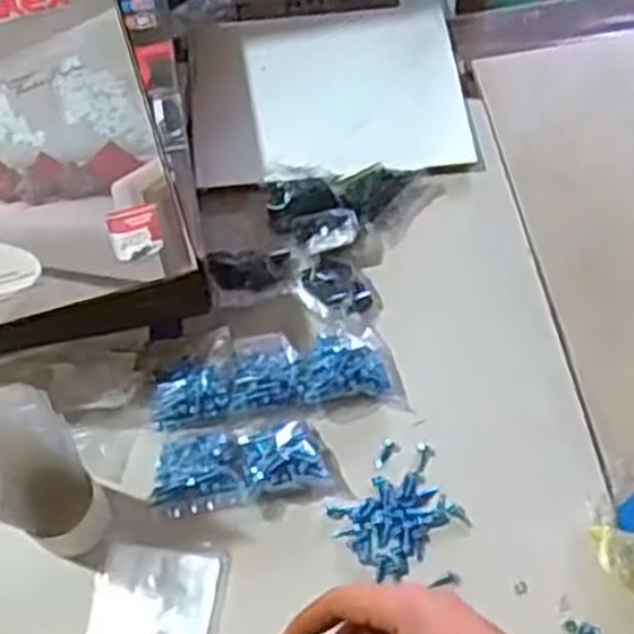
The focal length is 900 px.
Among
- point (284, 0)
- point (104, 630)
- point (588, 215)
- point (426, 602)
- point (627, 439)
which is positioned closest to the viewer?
point (426, 602)

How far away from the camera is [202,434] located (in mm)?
678

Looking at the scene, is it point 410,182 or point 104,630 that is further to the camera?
point 410,182

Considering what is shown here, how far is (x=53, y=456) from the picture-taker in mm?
575

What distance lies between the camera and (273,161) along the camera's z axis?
2.617 ft

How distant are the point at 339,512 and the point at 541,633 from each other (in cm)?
16.6

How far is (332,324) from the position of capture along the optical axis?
0.71 meters

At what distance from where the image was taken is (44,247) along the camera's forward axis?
2.120 ft

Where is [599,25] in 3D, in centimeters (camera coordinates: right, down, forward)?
(28.0, -28.8, 90.6)

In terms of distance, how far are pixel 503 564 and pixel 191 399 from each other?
262mm

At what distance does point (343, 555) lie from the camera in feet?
2.13

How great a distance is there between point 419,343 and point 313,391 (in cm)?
12.4

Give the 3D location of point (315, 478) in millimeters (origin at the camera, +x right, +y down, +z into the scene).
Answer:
(-1, 119, 658)

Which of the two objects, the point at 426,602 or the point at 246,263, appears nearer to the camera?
the point at 426,602

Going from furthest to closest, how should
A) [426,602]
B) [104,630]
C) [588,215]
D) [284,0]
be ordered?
1. [284,0]
2. [588,215]
3. [104,630]
4. [426,602]

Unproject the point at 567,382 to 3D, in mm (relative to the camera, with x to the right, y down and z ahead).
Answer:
(199, 52, 714)

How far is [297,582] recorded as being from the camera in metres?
0.65

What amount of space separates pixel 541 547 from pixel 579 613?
51 millimetres

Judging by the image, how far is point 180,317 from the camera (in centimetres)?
70.7

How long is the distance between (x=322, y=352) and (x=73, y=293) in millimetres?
195

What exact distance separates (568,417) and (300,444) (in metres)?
0.21

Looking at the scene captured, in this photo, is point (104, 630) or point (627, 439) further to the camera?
point (627, 439)

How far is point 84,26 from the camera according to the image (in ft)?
2.46
